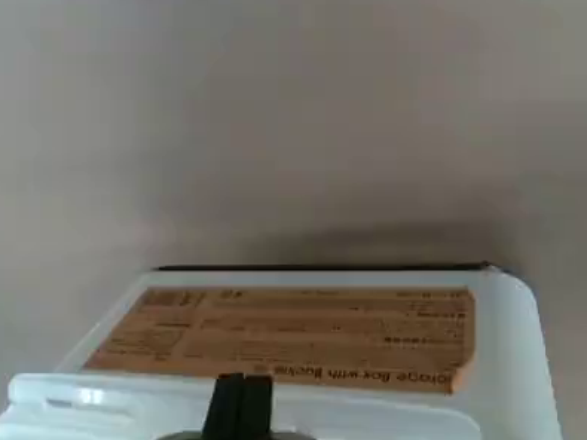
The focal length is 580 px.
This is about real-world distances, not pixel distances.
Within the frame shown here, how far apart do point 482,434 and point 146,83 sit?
193mm

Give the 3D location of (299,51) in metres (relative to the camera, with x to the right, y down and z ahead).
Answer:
(0.002, -0.068, 0.229)

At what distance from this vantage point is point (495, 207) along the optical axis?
0.795 ft

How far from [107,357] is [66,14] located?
0.496 ft

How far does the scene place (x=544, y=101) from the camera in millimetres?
214

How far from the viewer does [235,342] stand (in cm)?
24.0

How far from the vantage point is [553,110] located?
21.5cm

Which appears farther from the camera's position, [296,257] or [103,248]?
[103,248]

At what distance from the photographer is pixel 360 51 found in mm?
222

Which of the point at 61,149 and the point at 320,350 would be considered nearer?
the point at 320,350

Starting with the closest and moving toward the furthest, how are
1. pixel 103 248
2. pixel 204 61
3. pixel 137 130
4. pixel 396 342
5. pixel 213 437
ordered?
1. pixel 213 437
2. pixel 396 342
3. pixel 204 61
4. pixel 137 130
5. pixel 103 248

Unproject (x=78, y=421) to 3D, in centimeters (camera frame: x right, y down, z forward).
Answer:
(-7.7, 7.2, 20.7)

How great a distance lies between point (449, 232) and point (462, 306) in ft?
0.118

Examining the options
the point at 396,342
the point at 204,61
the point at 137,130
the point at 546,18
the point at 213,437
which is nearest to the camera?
the point at 213,437

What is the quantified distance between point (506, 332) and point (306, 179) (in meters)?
0.104

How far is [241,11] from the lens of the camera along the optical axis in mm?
226

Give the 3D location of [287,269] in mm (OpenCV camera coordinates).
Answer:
(-3, 25, 289)

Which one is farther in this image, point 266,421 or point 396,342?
point 396,342

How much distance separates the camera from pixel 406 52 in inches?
8.58

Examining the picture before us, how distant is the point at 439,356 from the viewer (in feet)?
0.691

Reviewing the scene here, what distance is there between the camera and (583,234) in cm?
23.8

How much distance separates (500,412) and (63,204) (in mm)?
238

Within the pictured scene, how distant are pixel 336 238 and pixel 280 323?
51mm
